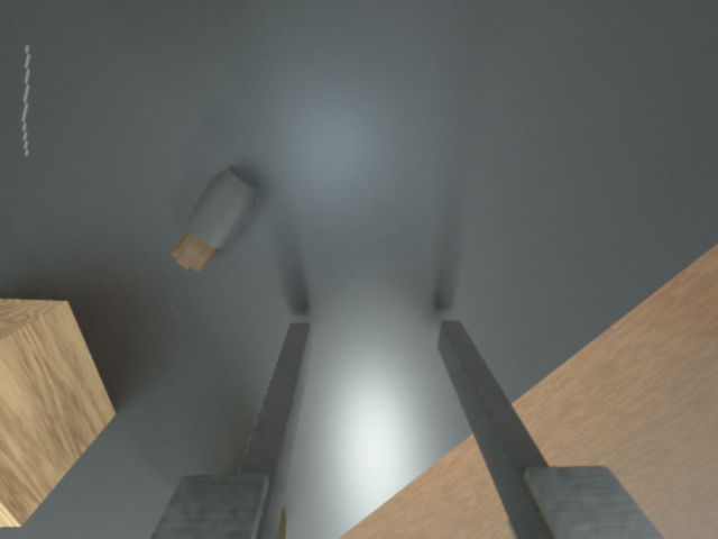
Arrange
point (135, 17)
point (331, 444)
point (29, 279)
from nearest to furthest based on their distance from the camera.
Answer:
point (135, 17) < point (29, 279) < point (331, 444)

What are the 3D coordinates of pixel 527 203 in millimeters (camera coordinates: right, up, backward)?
(69, 27, -117)

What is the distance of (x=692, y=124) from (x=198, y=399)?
0.828 ft

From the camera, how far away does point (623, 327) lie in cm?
113.9

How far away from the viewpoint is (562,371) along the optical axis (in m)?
1.228

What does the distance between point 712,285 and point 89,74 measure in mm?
1719

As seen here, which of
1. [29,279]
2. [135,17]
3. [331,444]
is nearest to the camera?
[135,17]

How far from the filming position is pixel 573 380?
4.111 feet

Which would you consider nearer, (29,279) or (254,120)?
(254,120)

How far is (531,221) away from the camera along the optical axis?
0.396ft

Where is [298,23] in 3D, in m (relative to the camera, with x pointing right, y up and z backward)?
(-0.019, 0.078, -0.091)

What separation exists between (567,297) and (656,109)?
0.259 ft

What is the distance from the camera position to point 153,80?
9.6 centimetres

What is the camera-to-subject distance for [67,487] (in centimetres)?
18.8

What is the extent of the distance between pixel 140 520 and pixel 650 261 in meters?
0.352

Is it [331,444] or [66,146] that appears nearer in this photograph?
[66,146]

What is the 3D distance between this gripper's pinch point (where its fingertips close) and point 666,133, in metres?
0.138

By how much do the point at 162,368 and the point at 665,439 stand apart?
225.4 cm

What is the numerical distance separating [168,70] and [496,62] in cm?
10.9

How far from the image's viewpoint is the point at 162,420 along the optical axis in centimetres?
16.4

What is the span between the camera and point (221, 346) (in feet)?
0.469

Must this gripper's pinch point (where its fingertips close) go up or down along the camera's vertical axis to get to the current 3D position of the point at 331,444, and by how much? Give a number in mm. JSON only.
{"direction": "down", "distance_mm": 78}

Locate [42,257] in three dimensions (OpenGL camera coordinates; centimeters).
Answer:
(-13.4, 0.5, -12.1)

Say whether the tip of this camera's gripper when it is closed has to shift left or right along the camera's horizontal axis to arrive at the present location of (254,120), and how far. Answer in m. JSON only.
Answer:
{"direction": "left", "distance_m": 0.045}

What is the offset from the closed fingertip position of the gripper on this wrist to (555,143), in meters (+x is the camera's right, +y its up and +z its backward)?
(0.067, 0.078, 0.025)

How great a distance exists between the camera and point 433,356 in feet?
0.492
